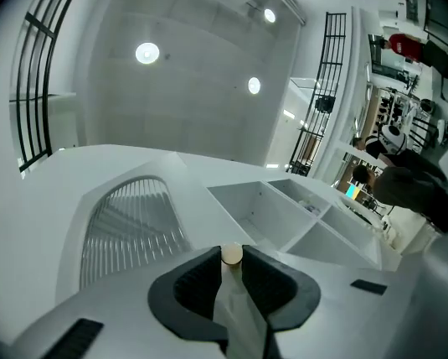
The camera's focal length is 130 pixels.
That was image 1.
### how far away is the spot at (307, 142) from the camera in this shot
Around 4.15 m

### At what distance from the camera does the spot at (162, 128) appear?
Around 3.84 m

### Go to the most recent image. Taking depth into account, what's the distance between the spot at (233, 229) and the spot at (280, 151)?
Around 6.62 m

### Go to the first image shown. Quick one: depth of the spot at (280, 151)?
Around 5.94 m

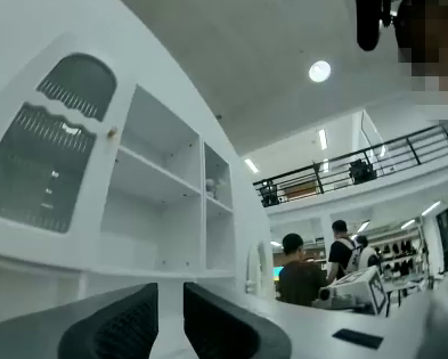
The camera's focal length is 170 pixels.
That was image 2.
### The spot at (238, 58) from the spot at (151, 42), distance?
Around 3.51 m

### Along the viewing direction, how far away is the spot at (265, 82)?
Around 4.75 m

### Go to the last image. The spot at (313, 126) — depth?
Around 5.54 m

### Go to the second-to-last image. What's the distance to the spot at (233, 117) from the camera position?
Around 4.72 m

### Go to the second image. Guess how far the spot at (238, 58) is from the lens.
Around 4.18 m

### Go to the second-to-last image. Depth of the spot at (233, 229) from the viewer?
Around 0.14 m

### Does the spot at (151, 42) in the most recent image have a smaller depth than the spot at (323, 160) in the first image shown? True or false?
True

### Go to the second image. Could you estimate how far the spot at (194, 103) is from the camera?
Around 1.66 m

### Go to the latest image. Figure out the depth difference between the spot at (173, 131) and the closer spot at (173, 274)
Around 0.36 m

